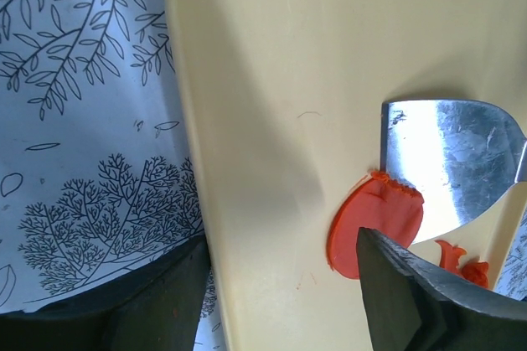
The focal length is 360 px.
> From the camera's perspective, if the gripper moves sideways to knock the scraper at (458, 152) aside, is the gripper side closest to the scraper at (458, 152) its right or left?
right
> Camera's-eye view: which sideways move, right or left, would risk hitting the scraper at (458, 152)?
right
